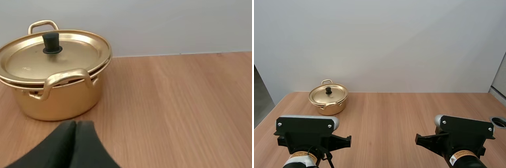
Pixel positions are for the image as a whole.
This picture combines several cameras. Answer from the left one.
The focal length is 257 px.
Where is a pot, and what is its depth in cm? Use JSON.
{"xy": [58, 97], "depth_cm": 31.8}
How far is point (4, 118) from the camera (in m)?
0.36
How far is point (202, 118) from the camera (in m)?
0.34
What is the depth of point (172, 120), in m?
0.34
